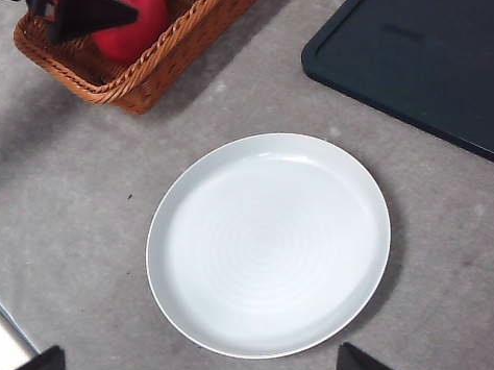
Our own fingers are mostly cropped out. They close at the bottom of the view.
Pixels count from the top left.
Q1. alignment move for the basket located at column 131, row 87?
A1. left 2.4 inches, up 2.1 inches

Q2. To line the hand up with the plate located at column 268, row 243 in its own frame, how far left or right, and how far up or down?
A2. right 2.0 inches, down 2.3 inches

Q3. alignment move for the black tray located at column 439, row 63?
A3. right 7.5 inches, up 2.9 inches

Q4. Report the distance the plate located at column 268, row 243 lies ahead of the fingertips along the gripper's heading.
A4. approx. 9.3 inches

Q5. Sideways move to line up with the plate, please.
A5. right 2.0 inches

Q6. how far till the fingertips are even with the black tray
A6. approx. 11.9 inches

